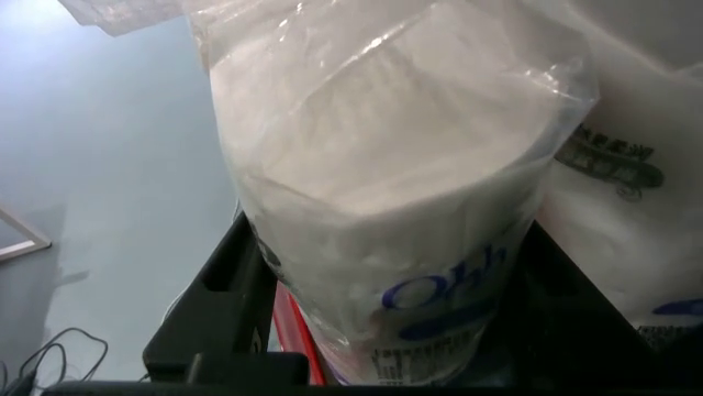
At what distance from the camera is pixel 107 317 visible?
1.127 meters

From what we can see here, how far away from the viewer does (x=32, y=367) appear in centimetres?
104.4

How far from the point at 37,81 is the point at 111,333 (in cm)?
153.9

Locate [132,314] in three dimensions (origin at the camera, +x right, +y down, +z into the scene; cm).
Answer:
(-69.8, 37.5, 113.4)

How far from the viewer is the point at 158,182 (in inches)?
56.44

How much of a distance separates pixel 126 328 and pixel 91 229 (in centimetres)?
43.8

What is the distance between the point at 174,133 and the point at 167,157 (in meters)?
0.147

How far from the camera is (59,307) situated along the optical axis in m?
1.147

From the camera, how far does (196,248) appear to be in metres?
1.272

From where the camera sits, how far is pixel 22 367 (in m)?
1.046

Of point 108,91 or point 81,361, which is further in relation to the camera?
point 108,91

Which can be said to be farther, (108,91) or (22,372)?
(108,91)

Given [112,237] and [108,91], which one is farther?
[108,91]

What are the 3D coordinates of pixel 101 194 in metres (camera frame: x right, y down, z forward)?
(-0.986, -0.010, 1.405)

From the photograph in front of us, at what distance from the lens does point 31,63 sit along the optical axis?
1938mm

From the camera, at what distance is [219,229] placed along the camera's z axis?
1.312 m

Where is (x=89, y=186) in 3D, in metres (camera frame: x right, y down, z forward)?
(-1.052, -0.041, 1.428)

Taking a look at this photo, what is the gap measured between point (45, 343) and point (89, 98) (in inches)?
47.14

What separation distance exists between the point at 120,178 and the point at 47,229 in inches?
11.82

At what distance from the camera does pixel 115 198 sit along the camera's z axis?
1.389m

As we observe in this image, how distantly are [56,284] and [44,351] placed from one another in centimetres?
22.2
